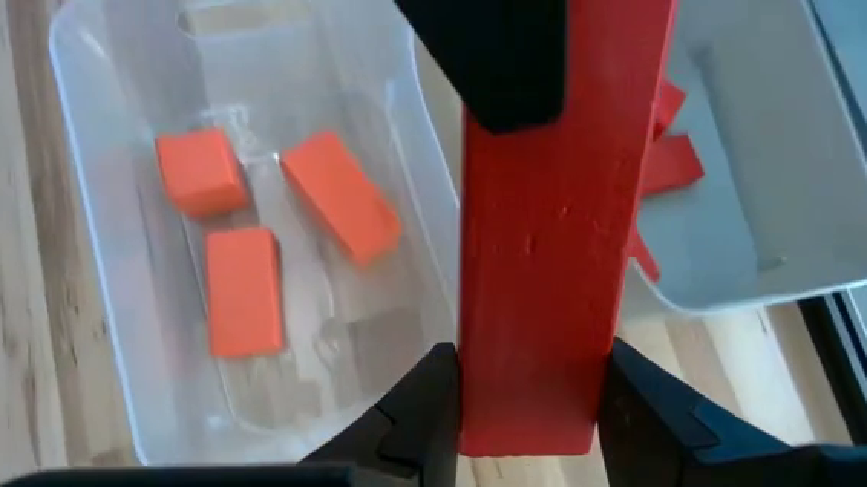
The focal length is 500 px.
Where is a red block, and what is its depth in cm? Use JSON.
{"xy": [546, 261], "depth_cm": 8.4}
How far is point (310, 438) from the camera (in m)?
0.247
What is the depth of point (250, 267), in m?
0.238
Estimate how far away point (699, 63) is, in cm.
34.3
